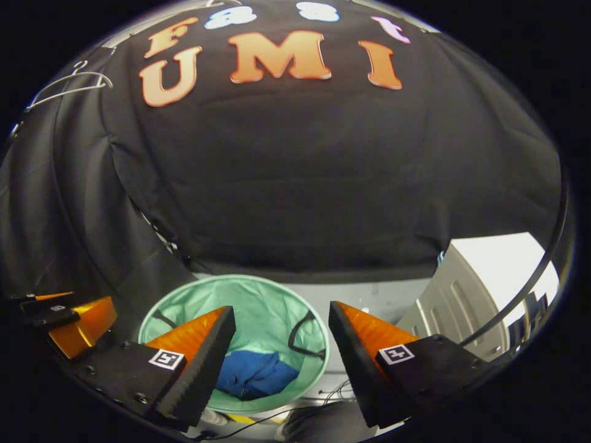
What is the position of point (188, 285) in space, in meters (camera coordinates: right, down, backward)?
(-0.259, 0.179, -0.406)

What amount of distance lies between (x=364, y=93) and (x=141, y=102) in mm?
953

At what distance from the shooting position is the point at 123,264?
701 millimetres

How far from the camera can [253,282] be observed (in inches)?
18.11

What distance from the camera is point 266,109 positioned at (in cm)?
61.3

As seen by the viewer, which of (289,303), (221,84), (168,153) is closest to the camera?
(289,303)

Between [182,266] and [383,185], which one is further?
[182,266]

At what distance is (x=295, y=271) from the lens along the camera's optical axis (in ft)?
3.47

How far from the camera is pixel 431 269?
1.06m

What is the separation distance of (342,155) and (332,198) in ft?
0.70

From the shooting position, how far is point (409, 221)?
2.956 feet

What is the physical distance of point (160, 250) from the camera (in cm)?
88.9

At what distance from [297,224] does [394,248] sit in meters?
0.58

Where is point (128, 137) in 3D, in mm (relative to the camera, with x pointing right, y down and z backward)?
(-753, -456, -581)

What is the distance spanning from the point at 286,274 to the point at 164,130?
103.0 centimetres

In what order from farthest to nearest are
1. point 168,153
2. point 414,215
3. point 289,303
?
point 414,215
point 168,153
point 289,303

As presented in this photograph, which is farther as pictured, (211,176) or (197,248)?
(197,248)

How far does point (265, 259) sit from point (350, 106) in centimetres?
90.1

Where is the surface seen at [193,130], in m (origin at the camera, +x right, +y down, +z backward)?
(-0.396, -0.418, -0.634)

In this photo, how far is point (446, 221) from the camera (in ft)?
2.94

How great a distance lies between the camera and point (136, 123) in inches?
22.53

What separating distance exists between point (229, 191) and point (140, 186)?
0.49 meters

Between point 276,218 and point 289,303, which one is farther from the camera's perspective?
point 276,218
